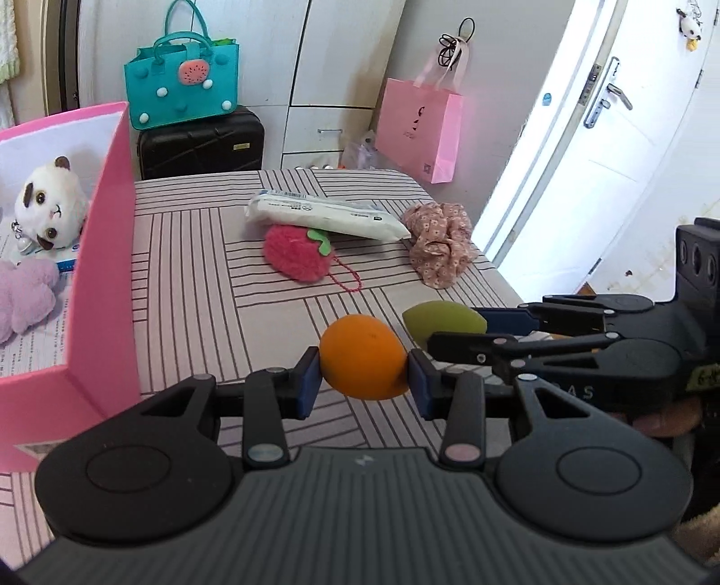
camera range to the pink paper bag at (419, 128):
34 in
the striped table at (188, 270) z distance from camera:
10 in
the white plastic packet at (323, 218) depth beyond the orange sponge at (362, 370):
5 in
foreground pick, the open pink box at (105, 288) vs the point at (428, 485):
The point at (428, 485)
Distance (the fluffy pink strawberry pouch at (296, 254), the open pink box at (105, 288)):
6 in
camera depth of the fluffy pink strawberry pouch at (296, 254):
10 in
